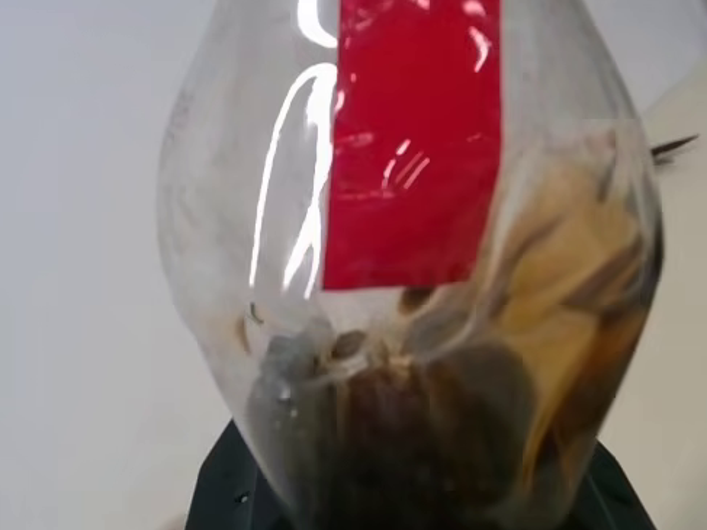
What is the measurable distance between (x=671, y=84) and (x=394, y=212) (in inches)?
38.62

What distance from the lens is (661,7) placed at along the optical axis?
2.902 ft

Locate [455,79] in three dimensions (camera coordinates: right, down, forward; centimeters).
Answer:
(1.3, -2.4, 7.6)

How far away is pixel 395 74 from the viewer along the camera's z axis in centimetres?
7.6

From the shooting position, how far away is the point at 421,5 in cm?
7.7

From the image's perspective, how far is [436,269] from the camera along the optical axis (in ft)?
0.257

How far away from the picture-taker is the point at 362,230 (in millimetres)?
78

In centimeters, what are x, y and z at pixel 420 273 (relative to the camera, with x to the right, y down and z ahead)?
(0.9, 0.1, 7.8)

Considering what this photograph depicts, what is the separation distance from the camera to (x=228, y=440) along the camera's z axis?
7.3 cm

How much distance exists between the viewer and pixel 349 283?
3.08 inches

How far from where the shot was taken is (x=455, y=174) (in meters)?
0.079

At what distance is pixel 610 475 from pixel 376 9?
0.068 meters

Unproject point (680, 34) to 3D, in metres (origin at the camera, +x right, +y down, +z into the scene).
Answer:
(0.504, -0.357, 0.898)

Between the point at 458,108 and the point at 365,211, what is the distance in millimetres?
18

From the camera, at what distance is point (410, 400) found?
0.214 feet
